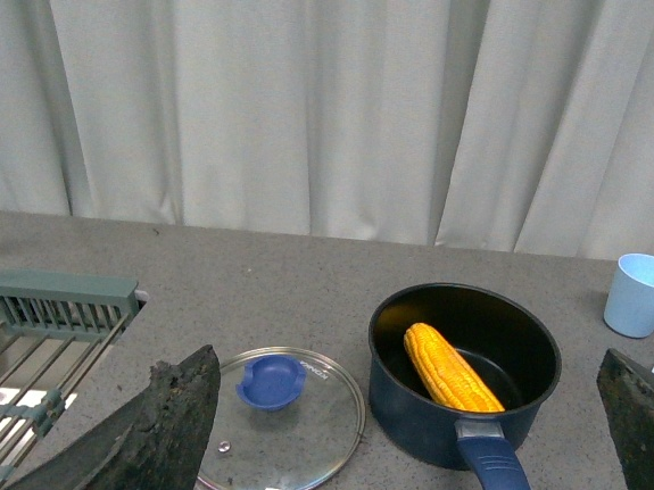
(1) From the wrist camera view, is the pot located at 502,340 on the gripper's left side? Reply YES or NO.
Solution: NO
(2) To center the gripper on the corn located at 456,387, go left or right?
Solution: Should be right.
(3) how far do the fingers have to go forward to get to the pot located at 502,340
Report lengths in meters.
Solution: I'd say 0.301 meters.
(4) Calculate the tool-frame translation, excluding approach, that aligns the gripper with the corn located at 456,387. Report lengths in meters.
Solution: Shift 0.069 meters to the right and 0.205 meters down.
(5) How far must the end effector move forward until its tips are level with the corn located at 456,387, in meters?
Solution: Close to 0.210 meters.
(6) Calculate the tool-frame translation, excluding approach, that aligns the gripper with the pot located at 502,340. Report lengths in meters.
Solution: The in-plane displacement from the gripper axis to the pot located at 502,340 amounts to 0.135 meters to the right and 0.225 meters down.
